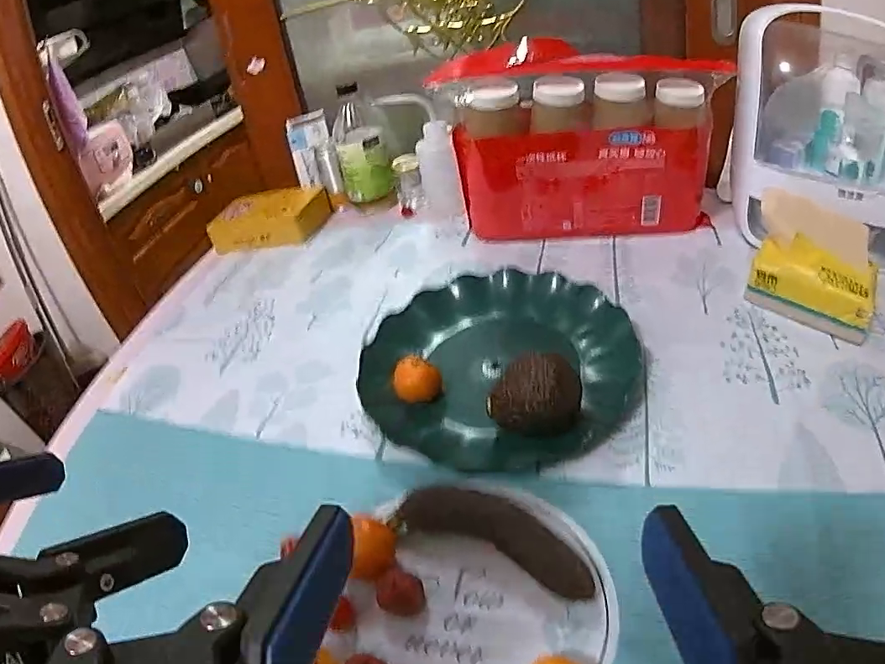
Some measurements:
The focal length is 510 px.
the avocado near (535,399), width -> 6.6 centimeters.
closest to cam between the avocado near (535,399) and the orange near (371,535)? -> The orange.
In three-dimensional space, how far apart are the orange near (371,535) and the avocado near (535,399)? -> 14.5 centimeters.
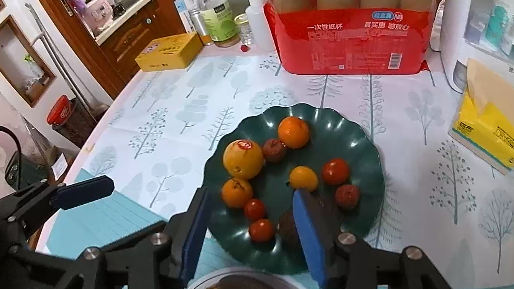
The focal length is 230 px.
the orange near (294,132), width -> 4.3 centimeters.
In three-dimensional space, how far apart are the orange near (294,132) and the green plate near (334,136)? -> 6.3 centimeters.
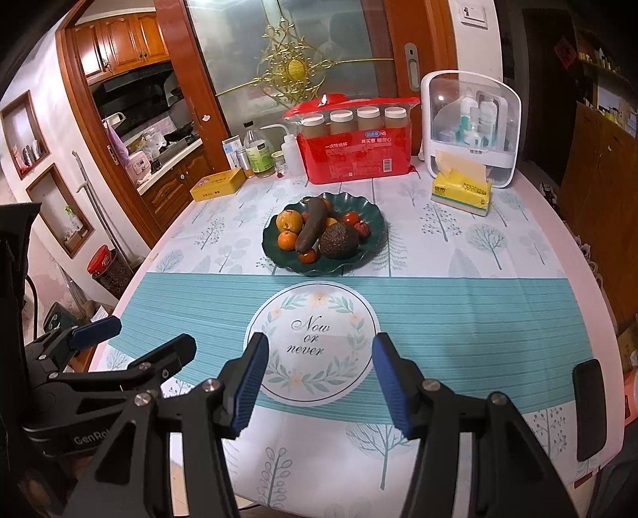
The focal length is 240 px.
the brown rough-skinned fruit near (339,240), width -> 6.7 centimeters.
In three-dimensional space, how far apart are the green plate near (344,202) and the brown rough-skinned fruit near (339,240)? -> 17.2 centimeters.
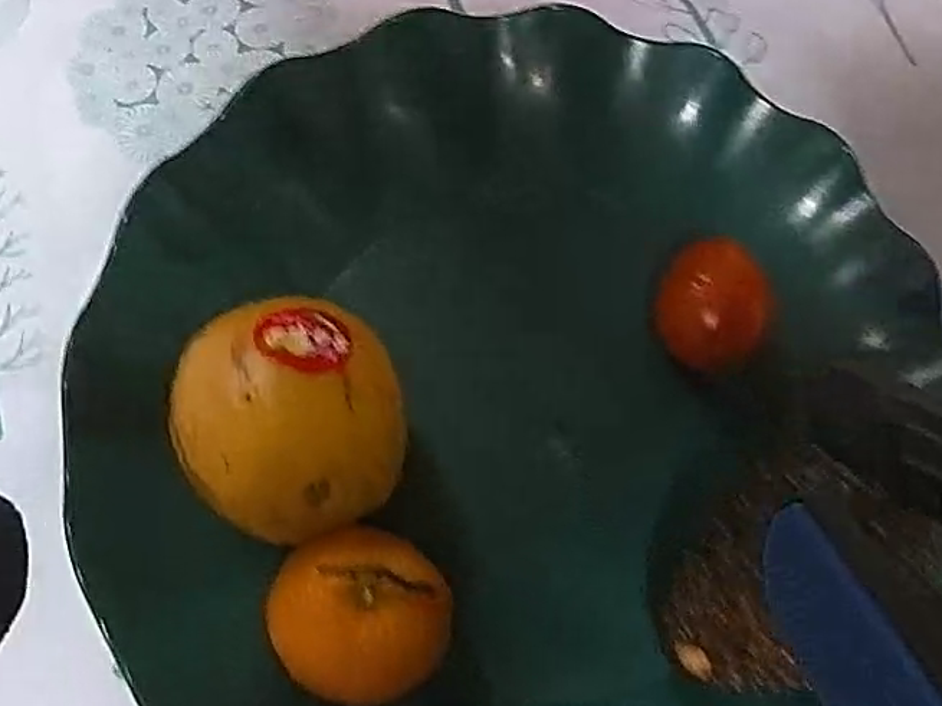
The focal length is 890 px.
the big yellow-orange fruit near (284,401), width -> 4.9 centimeters.
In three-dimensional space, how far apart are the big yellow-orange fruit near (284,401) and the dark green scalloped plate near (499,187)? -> 10.7 centimeters.
